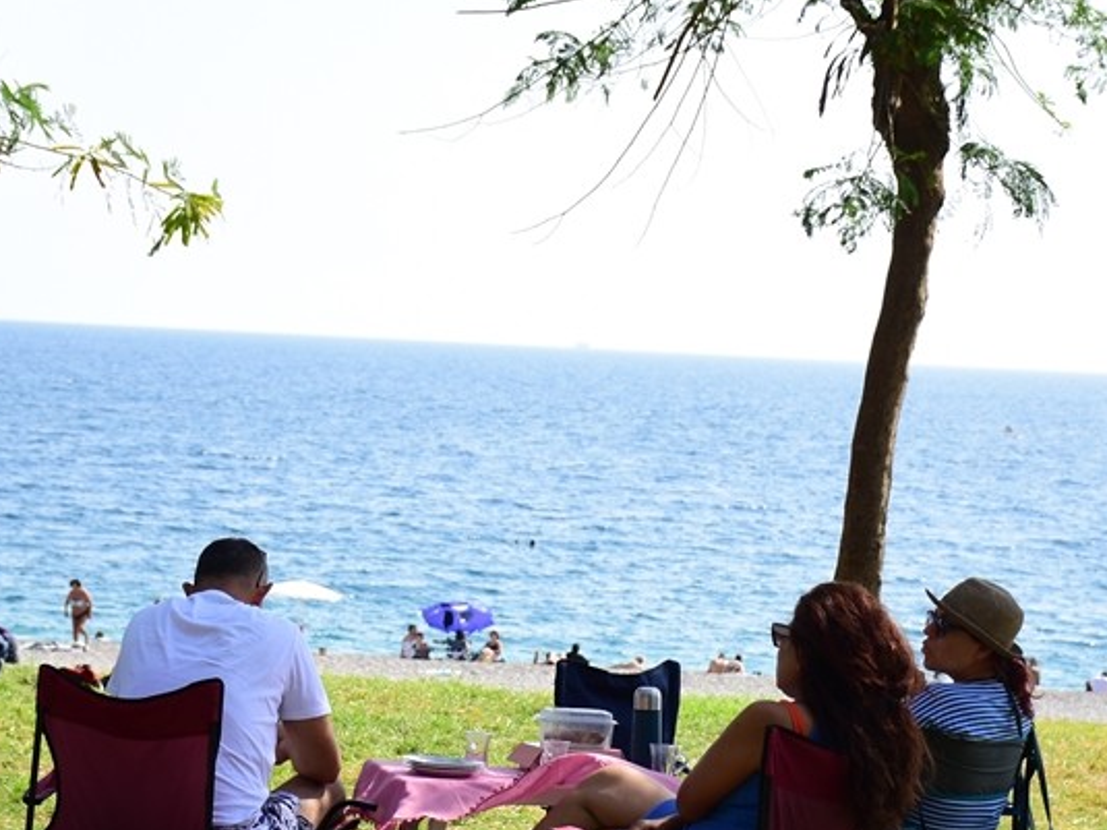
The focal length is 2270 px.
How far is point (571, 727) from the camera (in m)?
6.105
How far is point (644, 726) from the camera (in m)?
6.570
